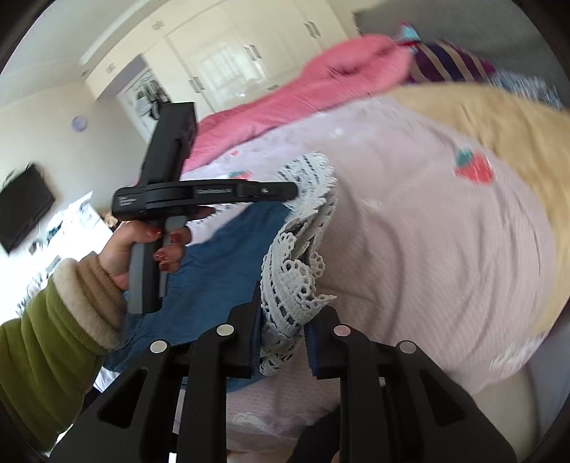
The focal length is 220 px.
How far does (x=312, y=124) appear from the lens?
588 mm

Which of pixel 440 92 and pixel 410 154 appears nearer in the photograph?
pixel 410 154

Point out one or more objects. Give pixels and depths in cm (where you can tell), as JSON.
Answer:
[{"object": "lace hem", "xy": [285, 296]}, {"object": "dark screen", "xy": [25, 210]}, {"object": "wardrobe", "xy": [228, 61], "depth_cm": 195.8}, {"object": "green sleeve", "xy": [46, 356]}]

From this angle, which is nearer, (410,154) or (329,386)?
(329,386)

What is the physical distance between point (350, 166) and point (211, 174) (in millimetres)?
515

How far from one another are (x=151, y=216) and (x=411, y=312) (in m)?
0.23

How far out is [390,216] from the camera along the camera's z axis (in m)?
0.22

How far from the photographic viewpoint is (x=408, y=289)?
16.0cm

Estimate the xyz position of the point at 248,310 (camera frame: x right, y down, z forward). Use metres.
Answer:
(-0.015, 0.033, 0.092)

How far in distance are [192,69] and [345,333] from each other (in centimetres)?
302.1

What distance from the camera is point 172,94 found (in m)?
2.11

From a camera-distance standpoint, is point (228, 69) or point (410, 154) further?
point (228, 69)

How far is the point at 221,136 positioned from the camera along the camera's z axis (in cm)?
76.0

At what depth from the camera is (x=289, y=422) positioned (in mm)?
145

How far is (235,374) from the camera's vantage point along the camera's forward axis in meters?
0.06

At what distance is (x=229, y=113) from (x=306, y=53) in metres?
1.53

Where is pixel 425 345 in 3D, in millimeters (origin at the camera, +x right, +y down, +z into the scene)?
(112, 87, 128)

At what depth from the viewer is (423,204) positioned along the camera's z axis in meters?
0.20
